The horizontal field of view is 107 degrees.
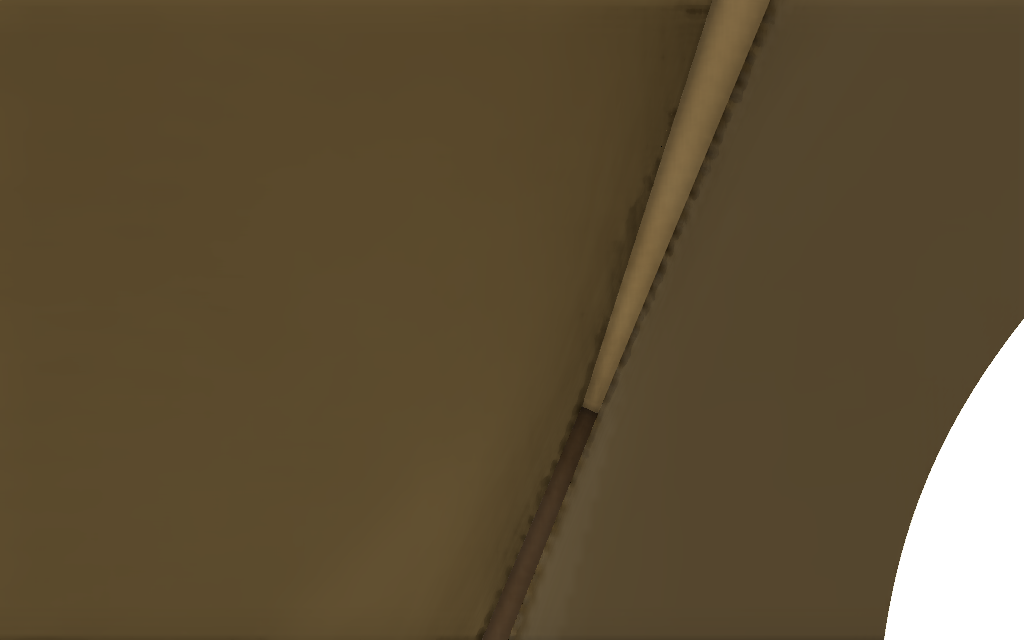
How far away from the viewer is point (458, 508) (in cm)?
30.2

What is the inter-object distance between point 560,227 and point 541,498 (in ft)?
4.82

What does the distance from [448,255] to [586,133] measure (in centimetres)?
15.7

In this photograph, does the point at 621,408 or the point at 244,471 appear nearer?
the point at 244,471

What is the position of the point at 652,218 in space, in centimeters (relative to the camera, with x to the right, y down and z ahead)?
(34.0, -24.5, 92.6)

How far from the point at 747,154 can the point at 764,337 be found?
0.09 meters

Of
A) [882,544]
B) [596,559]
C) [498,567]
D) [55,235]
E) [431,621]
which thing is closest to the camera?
[882,544]

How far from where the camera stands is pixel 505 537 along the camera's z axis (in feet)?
2.45

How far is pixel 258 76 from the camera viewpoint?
0.06 m

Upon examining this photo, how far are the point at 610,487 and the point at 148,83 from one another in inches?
4.73

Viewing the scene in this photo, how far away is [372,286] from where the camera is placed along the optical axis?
0.11 meters

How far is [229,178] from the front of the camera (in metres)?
0.07

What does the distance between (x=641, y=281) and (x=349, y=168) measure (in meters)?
1.08

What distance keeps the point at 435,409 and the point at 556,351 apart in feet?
0.97

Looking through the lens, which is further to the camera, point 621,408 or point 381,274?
point 621,408

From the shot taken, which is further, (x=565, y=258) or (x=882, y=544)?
(x=565, y=258)

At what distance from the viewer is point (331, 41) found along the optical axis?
0.07m

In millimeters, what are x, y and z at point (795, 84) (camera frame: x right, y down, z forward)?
(51, -43, 69)

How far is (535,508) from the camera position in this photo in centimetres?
137.8

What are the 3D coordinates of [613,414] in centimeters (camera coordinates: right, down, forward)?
(6.7, 6.2, 25.2)

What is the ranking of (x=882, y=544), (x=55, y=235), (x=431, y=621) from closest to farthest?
(x=882, y=544) < (x=55, y=235) < (x=431, y=621)

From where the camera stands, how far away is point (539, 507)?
156.8 centimetres

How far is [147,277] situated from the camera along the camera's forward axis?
0.06 meters
